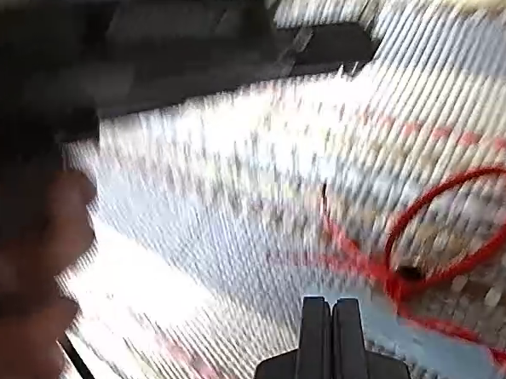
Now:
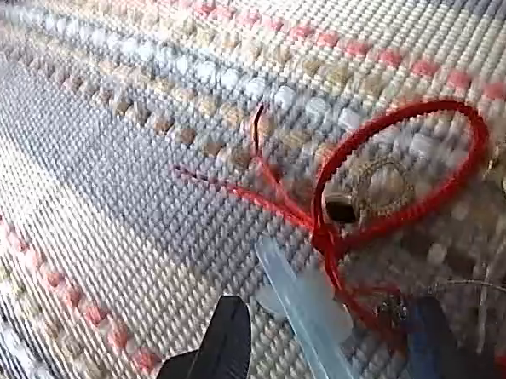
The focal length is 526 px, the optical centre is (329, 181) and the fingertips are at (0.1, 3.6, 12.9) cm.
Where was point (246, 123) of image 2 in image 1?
[325, 202]
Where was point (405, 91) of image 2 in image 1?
[455, 160]
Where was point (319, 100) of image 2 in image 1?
[384, 176]
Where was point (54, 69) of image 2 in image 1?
[147, 169]
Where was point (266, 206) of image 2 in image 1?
[349, 273]
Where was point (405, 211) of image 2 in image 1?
[461, 264]
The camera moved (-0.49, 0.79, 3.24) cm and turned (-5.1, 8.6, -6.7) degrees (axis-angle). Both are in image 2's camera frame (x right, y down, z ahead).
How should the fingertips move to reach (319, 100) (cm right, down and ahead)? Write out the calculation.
Match in image 1: (384, 176)
Lens distortion: small
Corrected for the turn = (384, 176) rotated by (5.1, -8.6, 6.7) degrees = (308, 131)
Disparity in y = 131 − 100 = 31 px
Pixels from centre = 131 − 181 = -50 px
Depth = (focal length × move down − pixels from centre × move ahead) / disparity = (526 × 0.79 − (-50) × 3.24) / 31 = (415.54 − (-162)) / 31 = 577.54 / 31 = 18.6 cm
Right of the camera = (x − centre x) × depth / focal length = (319 − 329) × 18.6 / 526 = -0.4 cm
Down from the camera = (y − centre y) × depth / focal length = (100 − 181) × 18.6 / 526 = -2.9 cm
Offset = (right, down, depth) − fingertips = (-0.4, -2.9, 18.6) − (0.1, 3.6, 12.9) = (-0.5, -6.5, 5.7) cm
Between the fingers? no
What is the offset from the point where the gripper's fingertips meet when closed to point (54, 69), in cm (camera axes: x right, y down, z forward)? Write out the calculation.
Match in image 1: (147, 169)
Lens distortion: too large to triangulate
Depth ≈ 22.8 cm
Right of the camera ≈ -13.4 cm
Down from the camera ≈ -5.5 cm
Offset = (right, down, depth) − fingertips = (-13.4, -5.5, 22.8) − (0.1, 3.6, 12.9) = (-13.5, -9.1, 9.9) cm
Between the fingers? no
